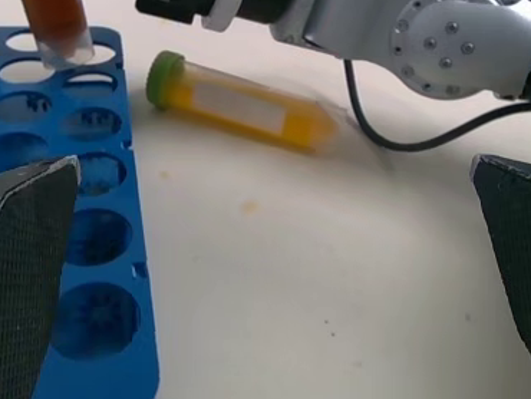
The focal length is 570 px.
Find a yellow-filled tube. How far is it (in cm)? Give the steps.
Location: (241, 106)
Opposite edges: (150, 75), (332, 137)
Size in pixels = √((332 - 150)² + (137 - 75)²) = 192 px
Real size ≈ 11.0 cm
Distance from the camera = focal length · real size / size in pixels = 570 · 11.0 / 192 = 32.7 cm
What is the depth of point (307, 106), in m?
0.320
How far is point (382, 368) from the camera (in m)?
0.215
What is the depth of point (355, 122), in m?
0.354
